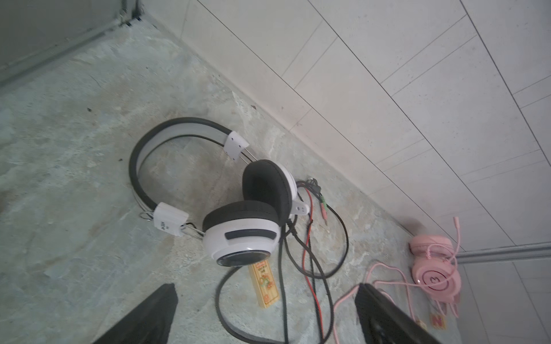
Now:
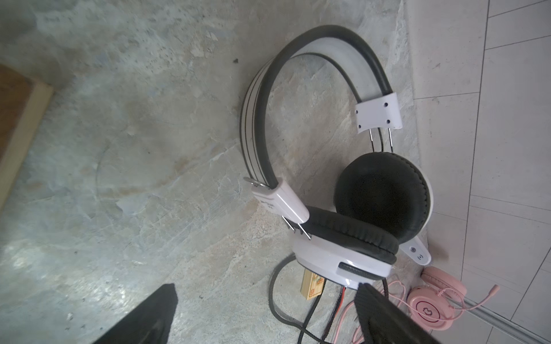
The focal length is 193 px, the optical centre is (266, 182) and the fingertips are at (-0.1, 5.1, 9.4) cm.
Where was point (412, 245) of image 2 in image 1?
[296, 206]
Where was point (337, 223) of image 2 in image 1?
[215, 212]
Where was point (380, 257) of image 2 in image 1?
[249, 216]
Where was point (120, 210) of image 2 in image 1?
[48, 277]
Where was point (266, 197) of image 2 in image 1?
[152, 218]
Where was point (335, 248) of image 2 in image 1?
[218, 227]
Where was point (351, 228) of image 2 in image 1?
[223, 209]
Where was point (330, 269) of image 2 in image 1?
[224, 245]
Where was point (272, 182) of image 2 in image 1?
[153, 206]
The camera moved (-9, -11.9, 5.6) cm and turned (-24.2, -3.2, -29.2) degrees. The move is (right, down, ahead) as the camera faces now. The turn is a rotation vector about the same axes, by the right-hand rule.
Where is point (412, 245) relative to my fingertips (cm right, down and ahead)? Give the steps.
Match in image 1: (296, 206)
Lens distortion: small
Without the rotation = (296, 206) rotated by (24.2, 3.2, 29.2) degrees = (312, 141)
Parallax in y = 141 - 245 = -104 px
Pixels from centre = 141 - 182 = -41 px
Depth = (focal length × move down - pixels from centre × move ahead) / parallax = (193 × (-11.9) - (-41) × 5.6) / (-104) = (-2296.7 - (-229.6)) / (-104) = -2067.1 / (-104) = 19.9 cm
Right of the camera ≈ 15.2 cm
Down from the camera ≈ 6.1 cm
From the fingertips = (right, down, depth) - fingertips = (15.2, 6.1, 19.9) - (-0.1, 5.1, 9.4) = (15.3, 1.0, 10.5) cm
Between the fingers? no
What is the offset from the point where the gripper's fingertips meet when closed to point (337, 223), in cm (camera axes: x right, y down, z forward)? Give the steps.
Match in image 1: (215, 212)
Lens distortion: small
Without the rotation = (215, 212) rotated by (24.2, 3.2, 29.2) degrees = (237, 105)
Parallax in y = 105 - 223 = -118 px
Pixels from centre = 105 - 182 = -77 px
Depth = (focal length × move down - pixels from centre × move ahead) / parallax = (193 × (-11.9) - (-77) × 5.6) / (-118) = (-2296.7 - (-431.2)) / (-118) = -1865.5 / (-118) = 15.8 cm
Right of the camera ≈ 5.8 cm
Down from the camera ≈ 3.2 cm
From the fingertips = (right, down, depth) - fingertips = (5.8, 3.2, 15.8) - (-0.1, 5.1, 9.4) = (5.9, -1.9, 6.4) cm
Between the fingers? no
